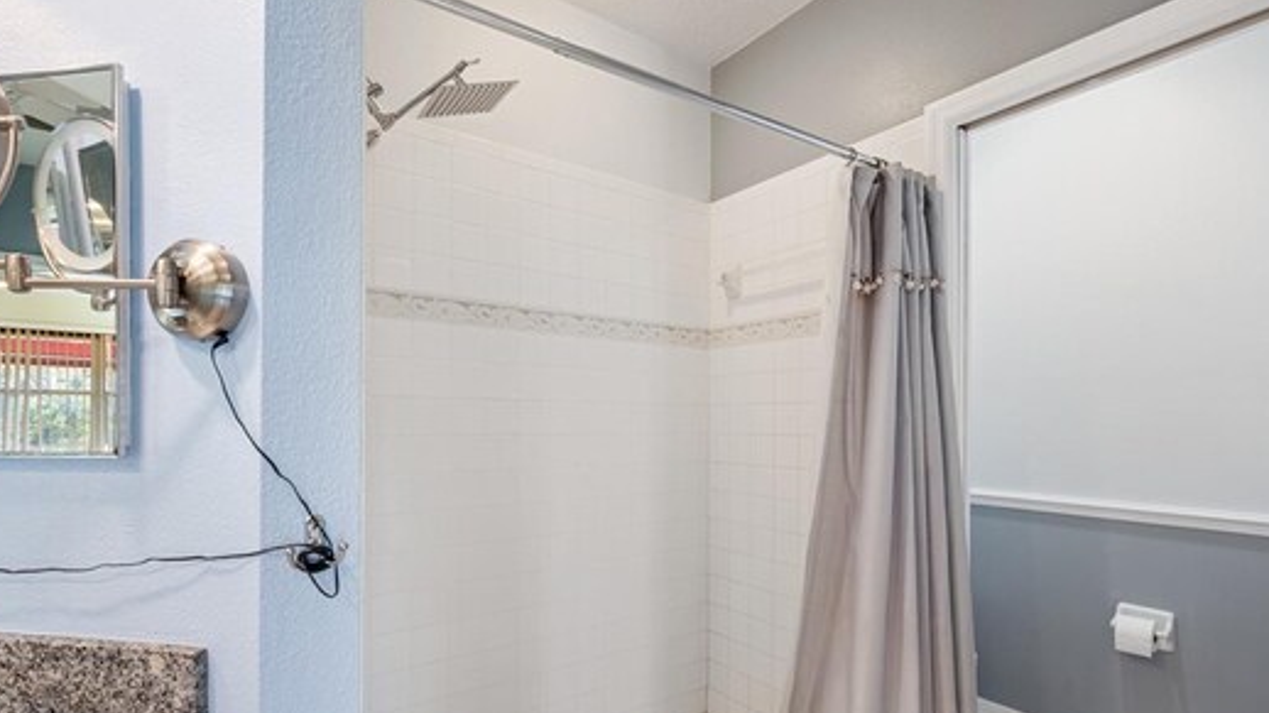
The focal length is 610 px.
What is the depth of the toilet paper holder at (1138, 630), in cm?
198.0
